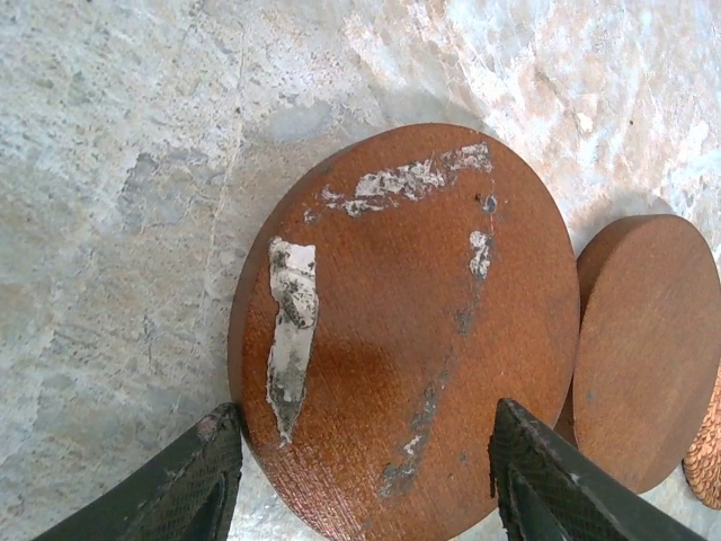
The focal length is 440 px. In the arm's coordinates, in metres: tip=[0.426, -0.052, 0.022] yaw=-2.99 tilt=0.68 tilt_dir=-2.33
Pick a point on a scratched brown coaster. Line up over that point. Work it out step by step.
Scratched brown coaster: pixel (406, 327)
Spot straight below the gripper: (354, 417)
Error right in the picture ≈ 0.014 m
Error up in the picture ≈ 0.018 m
Picture right, in the arm's axes = (cos(yaw), sin(yaw)) = (cos(-2.99), sin(-2.99)) = (-0.989, -0.151)
Picture up, in the arm's axes = (-sin(yaw), cos(yaw)) = (0.151, -0.989)
Move = error right · picture right + error up · picture up = 0.014 · (-0.989, -0.151) + 0.018 · (0.151, -0.989) = (-0.011, -0.020) m
Goal = tip + move = (0.426, -0.052) + (-0.011, -0.020) = (0.415, -0.072) m
Length of the move = √((-0.011)² + (-0.020)²) = 0.023 m
Lined up to begin with (within 0.02 m)? 0.023 ≥ 0.02, so no
